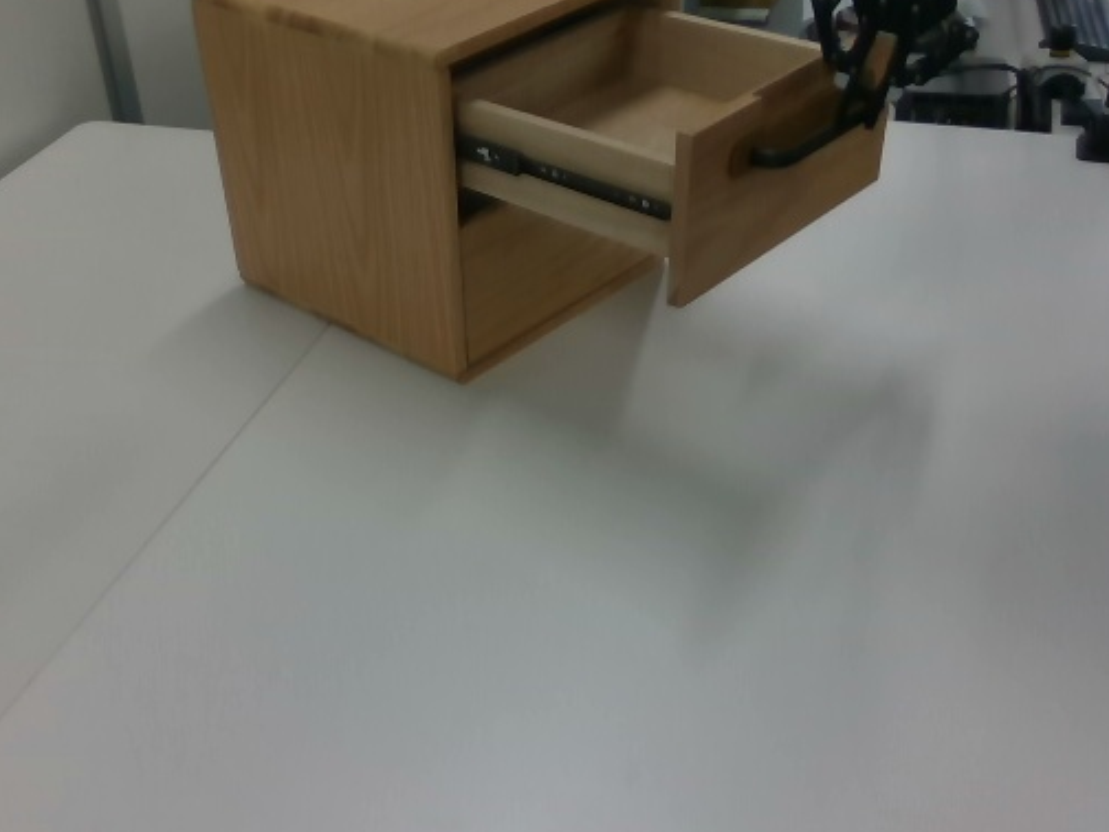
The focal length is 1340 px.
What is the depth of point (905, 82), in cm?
106.6
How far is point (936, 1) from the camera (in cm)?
102.4
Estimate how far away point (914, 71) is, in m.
1.059
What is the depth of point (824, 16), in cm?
105.2
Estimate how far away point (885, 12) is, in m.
1.031
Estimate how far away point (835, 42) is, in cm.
106.0
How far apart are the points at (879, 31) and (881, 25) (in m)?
0.009
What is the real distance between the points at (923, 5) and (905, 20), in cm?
1.9
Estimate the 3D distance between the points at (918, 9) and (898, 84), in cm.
6.1
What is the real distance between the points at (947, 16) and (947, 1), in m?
0.012
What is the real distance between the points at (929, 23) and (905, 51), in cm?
2.6
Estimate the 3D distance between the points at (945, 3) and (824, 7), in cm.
8.9
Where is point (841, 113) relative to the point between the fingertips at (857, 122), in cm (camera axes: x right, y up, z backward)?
-1.6, 0.4, 1.1
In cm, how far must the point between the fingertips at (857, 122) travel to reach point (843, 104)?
2.4
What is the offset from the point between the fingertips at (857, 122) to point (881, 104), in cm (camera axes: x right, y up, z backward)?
1.2, 0.8, 2.4
